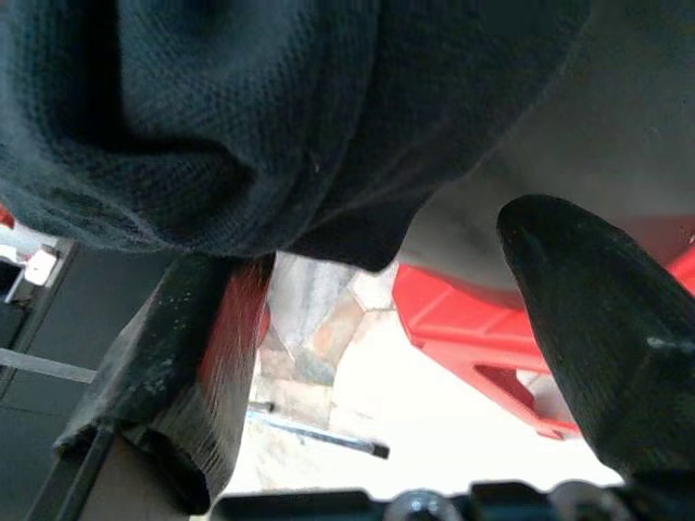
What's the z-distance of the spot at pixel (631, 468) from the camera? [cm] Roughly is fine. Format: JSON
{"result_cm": 6}
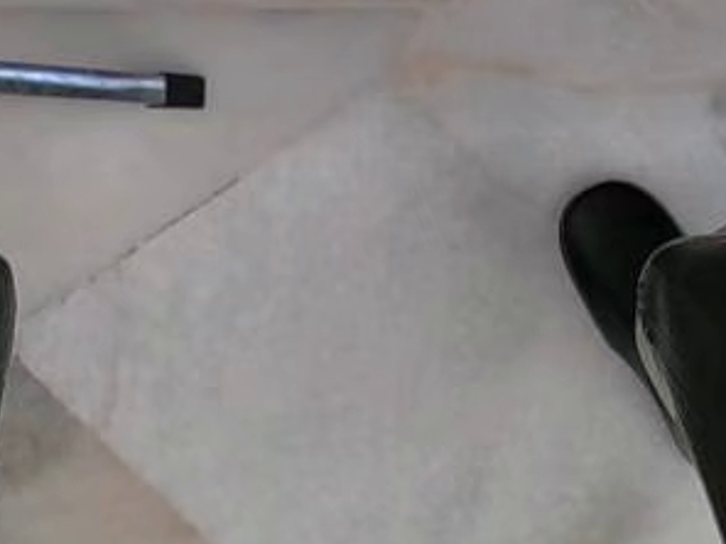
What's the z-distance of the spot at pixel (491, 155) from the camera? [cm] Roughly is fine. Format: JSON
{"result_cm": 63}
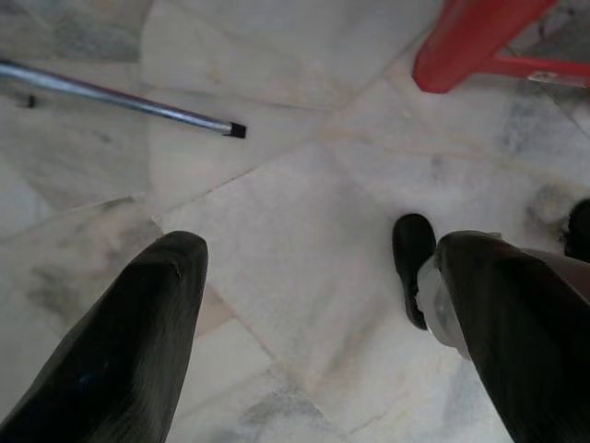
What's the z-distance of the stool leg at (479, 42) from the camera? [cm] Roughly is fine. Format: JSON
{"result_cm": 42}
